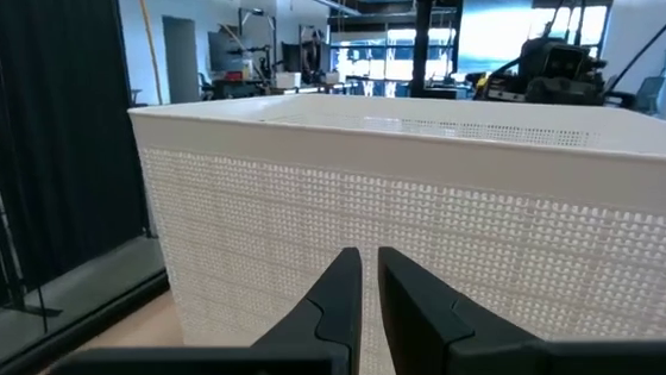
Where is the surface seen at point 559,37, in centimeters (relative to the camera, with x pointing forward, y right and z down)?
(53.1, 31.2, -20.6)

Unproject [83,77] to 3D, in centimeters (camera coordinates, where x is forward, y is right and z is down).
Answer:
(188.4, -123.5, -54.2)

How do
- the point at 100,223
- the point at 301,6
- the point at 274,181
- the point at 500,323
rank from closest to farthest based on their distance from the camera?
the point at 500,323 < the point at 274,181 < the point at 100,223 < the point at 301,6

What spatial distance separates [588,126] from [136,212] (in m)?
2.329

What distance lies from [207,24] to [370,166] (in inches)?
195.86

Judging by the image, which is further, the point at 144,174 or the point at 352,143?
the point at 144,174

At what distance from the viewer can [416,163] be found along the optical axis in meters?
0.203

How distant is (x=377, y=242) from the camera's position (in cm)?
22.7

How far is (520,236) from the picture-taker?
0.646 feet

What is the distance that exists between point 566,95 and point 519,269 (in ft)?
1.201

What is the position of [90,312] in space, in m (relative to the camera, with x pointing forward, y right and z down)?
(0.379, -0.243, 0.125)

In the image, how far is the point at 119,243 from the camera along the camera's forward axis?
84.19 inches

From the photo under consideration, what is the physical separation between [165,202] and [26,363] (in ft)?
0.669

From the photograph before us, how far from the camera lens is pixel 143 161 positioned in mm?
266

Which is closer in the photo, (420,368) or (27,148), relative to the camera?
(420,368)

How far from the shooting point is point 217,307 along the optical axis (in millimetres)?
295

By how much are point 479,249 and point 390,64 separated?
4768 mm

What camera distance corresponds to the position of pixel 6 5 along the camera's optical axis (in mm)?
1544

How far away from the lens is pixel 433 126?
44.4cm

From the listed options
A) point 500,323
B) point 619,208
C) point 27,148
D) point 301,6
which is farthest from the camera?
point 301,6

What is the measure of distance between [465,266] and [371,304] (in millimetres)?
64

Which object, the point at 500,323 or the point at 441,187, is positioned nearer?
the point at 500,323

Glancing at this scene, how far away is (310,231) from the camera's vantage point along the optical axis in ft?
0.792
